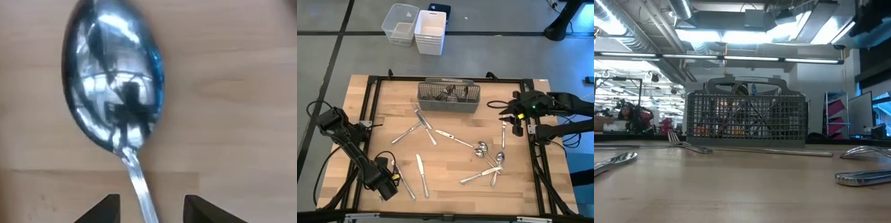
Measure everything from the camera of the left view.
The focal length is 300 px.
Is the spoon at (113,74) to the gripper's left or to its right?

Left

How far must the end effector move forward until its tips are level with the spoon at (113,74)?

21 millimeters

